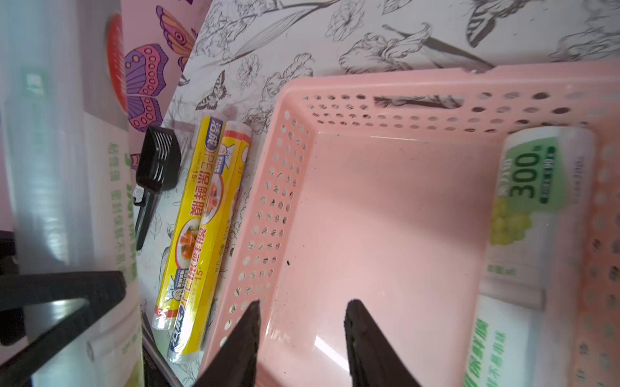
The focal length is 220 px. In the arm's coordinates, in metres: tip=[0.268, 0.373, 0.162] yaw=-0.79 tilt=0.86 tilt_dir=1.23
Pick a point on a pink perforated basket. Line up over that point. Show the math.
Pink perforated basket: pixel (369, 208)
Where the gripper would land: (371, 284)
Gap right in the picture ~ 0.004 m
Gap up in the picture ~ 0.072 m
Picture right, in the arm's axes = (cos(yaw), sin(yaw)) = (cos(-0.79), sin(-0.79)) = (0.704, -0.710)
Picture up, in the arm's axes = (-sin(yaw), cos(yaw)) = (0.710, 0.704)
Move = gap right * picture right + gap up * picture up = 0.004 * (0.704, -0.710) + 0.072 * (0.710, 0.704) = (0.054, 0.048) m
Target = tip + move = (0.268, 0.373) + (0.054, 0.048) = (0.322, 0.421) m
Length of the move = sqrt(0.054**2 + 0.048**2) = 0.072 m
Lined up before moving (within 0.02 m)? 0.072 >= 0.02, so no
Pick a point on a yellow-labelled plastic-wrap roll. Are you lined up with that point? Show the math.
Yellow-labelled plastic-wrap roll: pixel (203, 272)
Where the gripper would land: (371, 284)
Gap right in the picture ~ -0.208 m
Gap up in the picture ~ 0.006 m
Picture right, in the arm's axes = (cos(yaw), sin(yaw)) = (cos(-0.79), sin(-0.79)) = (0.704, -0.710)
Picture up, in the arm's axes = (-sin(yaw), cos(yaw)) = (0.710, 0.704)
Move = gap right * picture right + gap up * picture up = -0.208 * (0.704, -0.710) + 0.006 * (0.710, 0.704) = (-0.142, 0.152) m
Target = tip + move = (0.268, 0.373) + (-0.142, 0.152) = (0.126, 0.525) m
Length of the move = sqrt((-0.142)**2 + 0.152**2) = 0.208 m
Lined up (within 0.02 m)? 0.208 >= 0.02, so no
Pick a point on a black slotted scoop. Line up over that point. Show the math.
Black slotted scoop: pixel (160, 155)
Where the gripper would land: (371, 284)
Gap right in the picture ~ -0.369 m
Gap up in the picture ~ 0.196 m
Picture right, in the arm's axes = (cos(yaw), sin(yaw)) = (cos(-0.79), sin(-0.79)) = (0.704, -0.710)
Picture up, in the arm's axes = (-sin(yaw), cos(yaw)) = (0.710, 0.704)
Move = gap right * picture right + gap up * picture up = -0.369 * (0.704, -0.710) + 0.196 * (0.710, 0.704) = (-0.121, 0.400) m
Target = tip + move = (0.268, 0.373) + (-0.121, 0.400) = (0.147, 0.773) m
Length of the move = sqrt((-0.121)**2 + 0.400**2) = 0.418 m
Lined up before moving (within 0.02 m)? 0.418 >= 0.02, so no
